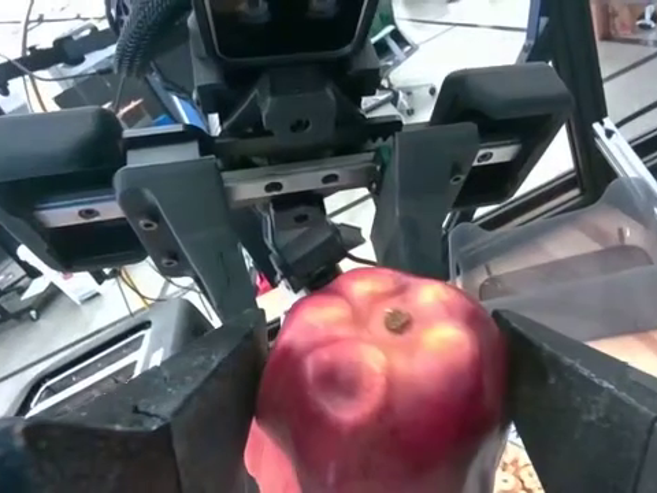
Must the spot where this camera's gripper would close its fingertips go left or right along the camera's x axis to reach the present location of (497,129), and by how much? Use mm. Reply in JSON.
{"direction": "right", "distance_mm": 49}

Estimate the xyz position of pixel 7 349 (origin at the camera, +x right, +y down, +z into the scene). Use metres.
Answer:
(-2.584, 0.833, 3.590)

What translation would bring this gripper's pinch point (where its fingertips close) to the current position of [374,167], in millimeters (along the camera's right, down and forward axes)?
(4, -48, 49)

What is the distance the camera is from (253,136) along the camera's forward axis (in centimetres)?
14.8

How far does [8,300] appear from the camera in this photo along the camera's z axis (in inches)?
163.33

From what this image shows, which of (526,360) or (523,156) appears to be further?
(523,156)

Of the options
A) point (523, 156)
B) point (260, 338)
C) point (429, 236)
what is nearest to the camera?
point (260, 338)

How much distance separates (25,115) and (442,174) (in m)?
0.12

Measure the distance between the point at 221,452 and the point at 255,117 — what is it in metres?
0.10

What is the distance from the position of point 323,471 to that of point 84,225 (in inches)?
4.91

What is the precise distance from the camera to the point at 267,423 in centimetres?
8.6

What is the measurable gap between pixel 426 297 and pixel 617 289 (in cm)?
35.3

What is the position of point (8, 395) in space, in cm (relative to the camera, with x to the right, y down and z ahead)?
(-211.1, 98.2, 294.2)

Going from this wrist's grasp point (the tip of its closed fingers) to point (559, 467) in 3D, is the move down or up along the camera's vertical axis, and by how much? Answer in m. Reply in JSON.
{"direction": "down", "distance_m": 0.019}

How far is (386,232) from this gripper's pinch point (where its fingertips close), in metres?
0.05

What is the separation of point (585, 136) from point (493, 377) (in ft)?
1.72

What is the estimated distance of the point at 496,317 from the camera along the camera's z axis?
0.338ft

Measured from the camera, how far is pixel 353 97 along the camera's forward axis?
0.15 meters

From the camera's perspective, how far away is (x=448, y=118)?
15.7 centimetres

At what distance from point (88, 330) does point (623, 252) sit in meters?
3.45

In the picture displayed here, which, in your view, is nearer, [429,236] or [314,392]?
[314,392]

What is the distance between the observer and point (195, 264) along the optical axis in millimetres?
125

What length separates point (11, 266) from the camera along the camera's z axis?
4.07m

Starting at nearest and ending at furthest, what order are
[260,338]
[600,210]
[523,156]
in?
[260,338] < [523,156] < [600,210]

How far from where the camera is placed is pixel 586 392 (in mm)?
69

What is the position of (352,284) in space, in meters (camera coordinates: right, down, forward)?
(0.005, 0.008, 0.092)

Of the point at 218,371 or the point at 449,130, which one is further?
the point at 449,130
